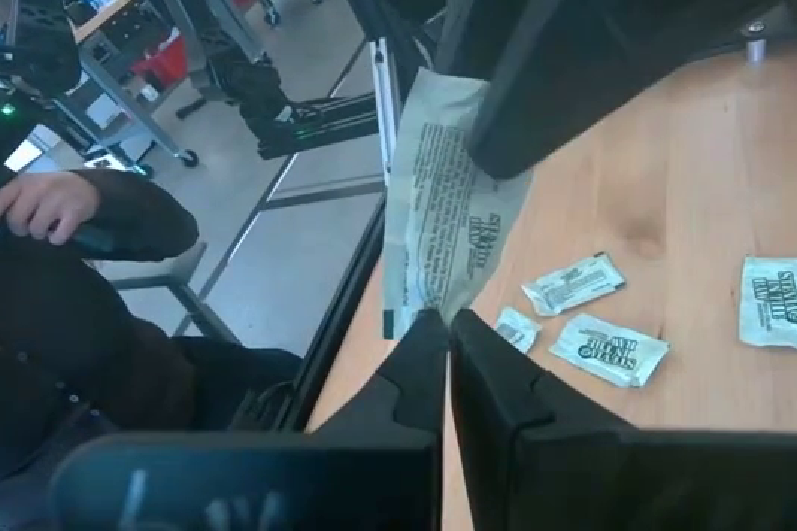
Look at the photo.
To push the thin white sachet seen at <590, 279> away from the white paper sachet seen at <779, 279>, should I put my hand on the left or right side of the thin white sachet seen at <590, 279>, as seen from the camera?
right
Which direction should the thin white sachet seen at <590, 279> be nudged, right or left, to bring it sideways toward the white paper sachet seen at <779, 279> in the picture?
right
